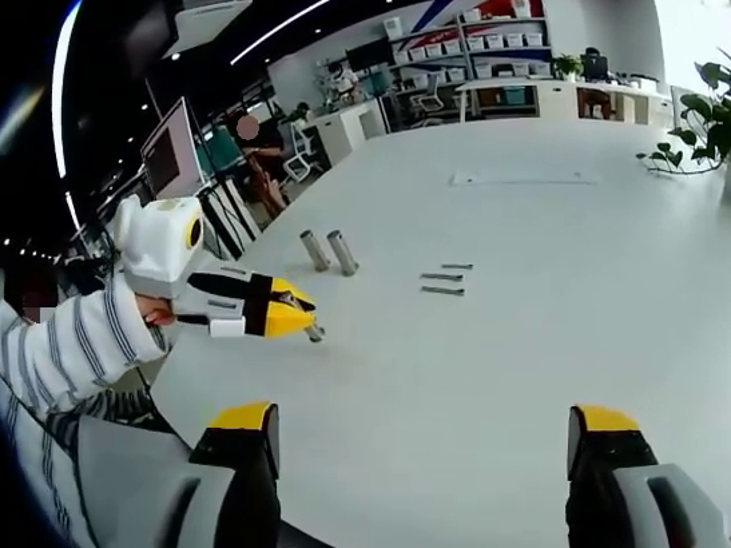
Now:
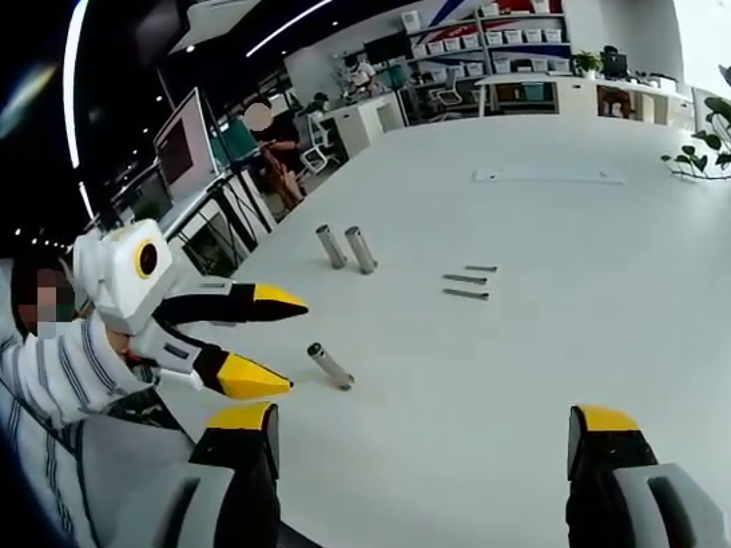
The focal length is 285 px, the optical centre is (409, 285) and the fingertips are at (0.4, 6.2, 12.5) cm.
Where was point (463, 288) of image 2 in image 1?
[440, 285]
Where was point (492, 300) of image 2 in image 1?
[468, 295]
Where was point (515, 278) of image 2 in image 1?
[492, 277]
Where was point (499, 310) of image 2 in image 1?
[476, 307]
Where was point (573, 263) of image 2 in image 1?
[548, 260]
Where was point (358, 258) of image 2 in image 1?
[340, 261]
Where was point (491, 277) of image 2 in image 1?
[467, 274]
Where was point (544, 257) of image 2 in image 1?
[519, 254]
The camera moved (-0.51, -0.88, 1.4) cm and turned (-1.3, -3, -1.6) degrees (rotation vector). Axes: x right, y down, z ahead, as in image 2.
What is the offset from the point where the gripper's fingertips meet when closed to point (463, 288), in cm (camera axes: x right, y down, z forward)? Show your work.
In image 1: (440, 285)
Lens distortion: small
Corrected for the turn = (440, 285) rotated by (1.3, 3, 1.6) degrees = (455, 280)
Shift in x = 455 − 463 = -8 px, too small to triangulate
Depth by eye ≈ 31.4 cm
Right of the camera = (x − centre x) × depth ÷ focal length = (463 − 409) × 31.4 ÷ 285 = 5.9 cm
Down from the camera = (y − centre y) × depth ÷ focal length = (288 − 285) × 31.4 ÷ 285 = 0.3 cm
Offset = (right, down, depth) − fingertips = (5.9, 0.3, 31.4) − (0.4, 6.2, 12.5) = (5.5, -5.9, 18.9) cm
Between the fingers? no
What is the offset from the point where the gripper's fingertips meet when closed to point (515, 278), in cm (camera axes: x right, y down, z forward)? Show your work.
In image 1: (492, 277)
Lens distortion: small
Corrected for the turn = (492, 277) rotated by (1.3, 3, 1.6) degrees = (509, 273)
Shift in x = 509 − 515 = -6 px, too small to triangulate
Depth by eye ≈ 30.2 cm
Right of the camera ≈ 11.7 cm
Down from the camera ≈ -0.8 cm
Offset = (right, down, depth) − fingertips = (11.7, -0.8, 30.2) − (0.4, 6.2, 12.5) = (11.3, -7.0, 17.7) cm
Between the fingers? no
